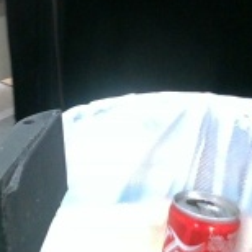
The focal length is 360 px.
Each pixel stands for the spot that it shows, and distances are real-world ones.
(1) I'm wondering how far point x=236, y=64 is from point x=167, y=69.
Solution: 30.6 centimetres
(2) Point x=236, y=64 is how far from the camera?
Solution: About 134.4 centimetres.
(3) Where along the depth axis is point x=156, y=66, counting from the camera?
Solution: 155.2 centimetres or so.
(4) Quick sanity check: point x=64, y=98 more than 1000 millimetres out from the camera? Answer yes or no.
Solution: Yes.
